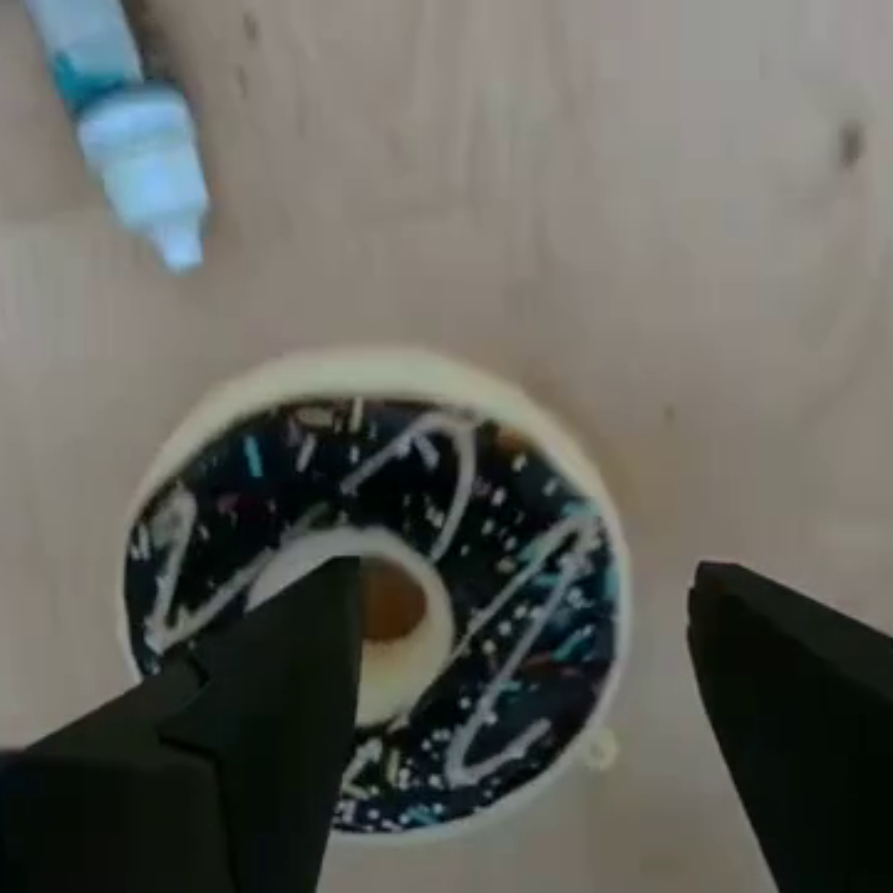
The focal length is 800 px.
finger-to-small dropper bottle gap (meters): 0.099
